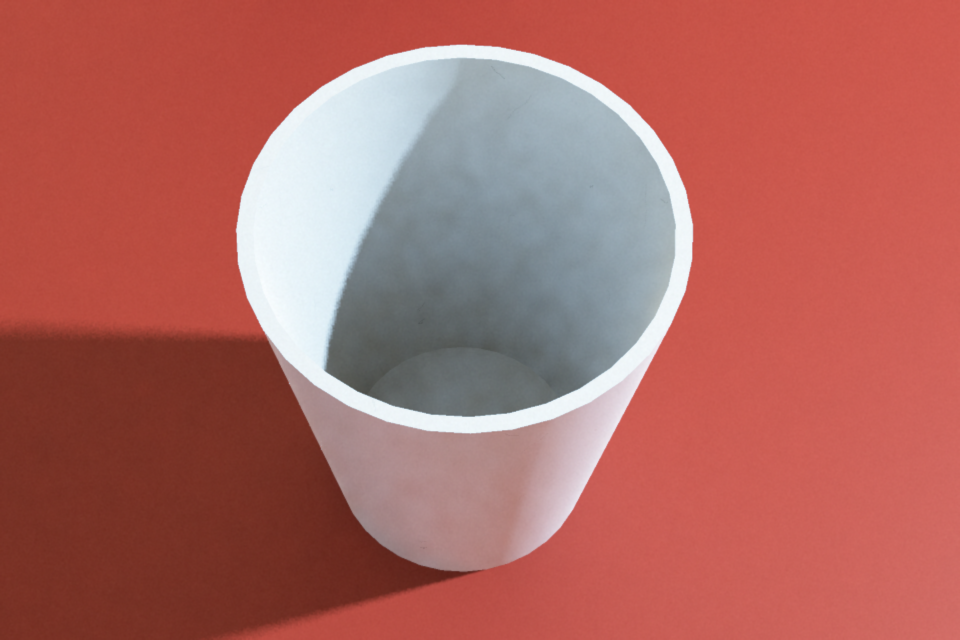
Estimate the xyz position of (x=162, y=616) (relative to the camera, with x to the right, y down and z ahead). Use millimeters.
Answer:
(-70, 65, 374)

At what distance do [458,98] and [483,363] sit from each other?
8.5 cm

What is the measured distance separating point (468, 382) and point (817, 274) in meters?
0.09

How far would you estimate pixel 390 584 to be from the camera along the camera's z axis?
0.38 metres

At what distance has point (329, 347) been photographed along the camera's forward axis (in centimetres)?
36.7

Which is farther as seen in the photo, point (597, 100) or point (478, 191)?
point (478, 191)

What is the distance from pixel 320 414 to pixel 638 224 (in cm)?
7.2

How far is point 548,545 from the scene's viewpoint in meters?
0.38

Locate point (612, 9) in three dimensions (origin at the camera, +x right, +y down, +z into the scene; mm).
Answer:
(36, -83, 458)

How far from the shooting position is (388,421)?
28.9 centimetres

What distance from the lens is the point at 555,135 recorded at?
0.34m

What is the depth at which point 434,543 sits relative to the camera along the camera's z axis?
0.36 m

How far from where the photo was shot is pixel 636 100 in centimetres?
44.4

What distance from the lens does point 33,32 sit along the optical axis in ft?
1.48

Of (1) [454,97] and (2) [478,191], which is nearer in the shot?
(1) [454,97]

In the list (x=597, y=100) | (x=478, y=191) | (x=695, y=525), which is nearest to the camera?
(x=597, y=100)

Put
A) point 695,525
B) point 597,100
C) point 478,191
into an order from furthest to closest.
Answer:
point 695,525 → point 478,191 → point 597,100

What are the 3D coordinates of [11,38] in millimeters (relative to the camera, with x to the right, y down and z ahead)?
(-124, -74, 450)

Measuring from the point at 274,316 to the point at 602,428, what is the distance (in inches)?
2.59

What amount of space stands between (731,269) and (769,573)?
0.08 meters

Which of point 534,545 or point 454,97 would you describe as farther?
point 534,545

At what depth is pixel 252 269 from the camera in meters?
0.30

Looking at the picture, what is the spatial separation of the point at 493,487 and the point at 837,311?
13.1cm
